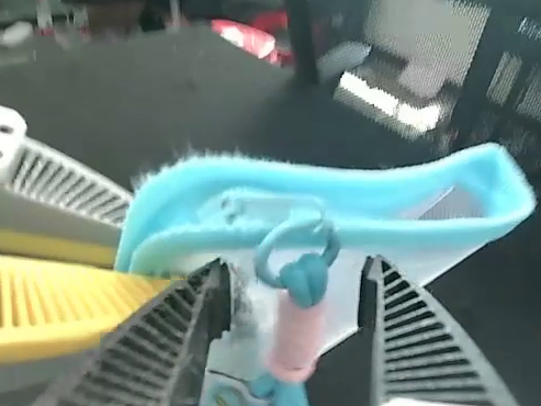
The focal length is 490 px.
**Question:** Estimate how far from the lens pixel [416, 358] is.
**Answer:** 9.5 centimetres.

**Question:** Distance from pixel [416, 358] to the pouch seen at [363, 204]?
**Answer:** 5.8 centimetres.

**Question:** Would you say the pouch seen at [363, 204] sits under 20 centimetres away from the camera? True or false?
**Answer:** True.

**Question:** Between pixel [254, 187] and pixel [144, 322], which is further from where the shot was taken?
**Answer:** Pixel [254, 187].

**Question:** Quick check: how far is pixel [144, 322] from pixel [414, 255]?
**Answer:** 9.2 centimetres.

**Question:** When you look at this photo, can you tell me which of the two, pixel [414, 255] or pixel [72, 319], is positioned farther away from the camera that took it?
**Answer:** Pixel [414, 255].

